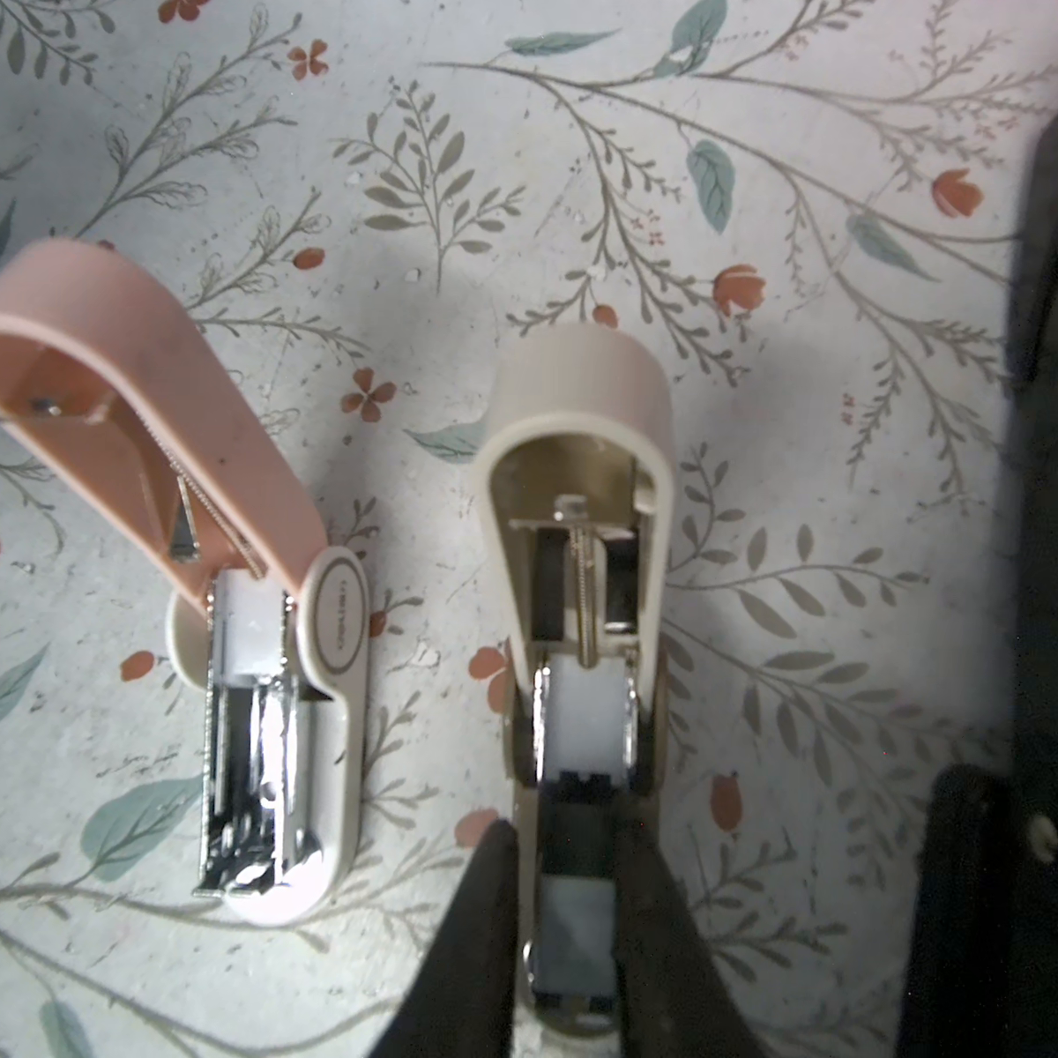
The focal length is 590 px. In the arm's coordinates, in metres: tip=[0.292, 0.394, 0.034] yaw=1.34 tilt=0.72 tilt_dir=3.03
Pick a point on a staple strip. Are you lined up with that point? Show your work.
Staple strip: at (573, 920)
Going straight down, the gripper lands at: (561, 849)
Offset right in the picture ≈ 0.002 m
Offset up in the picture ≈ -0.010 m
Picture right, in the arm's axes = (cos(yaw), sin(yaw)) = (cos(1.34), sin(1.34)) = (0.229, 0.973)
Picture up, in the arm's axes = (-sin(yaw), cos(yaw)) = (-0.973, 0.229)
Move = offset right × picture right + offset up × picture up = 0.002 × (0.229, 0.973) + (-0.010) × (-0.973, 0.229) = (0.010, 0.000) m
Target = tip + move = (0.292, 0.394) + (0.010, 0.000) = (0.302, 0.394) m
Length of the move = √(0.010² + 0.000²) = 0.010 m
Lined up (within 0.02 m)? 0.010 < 0.02, so yes
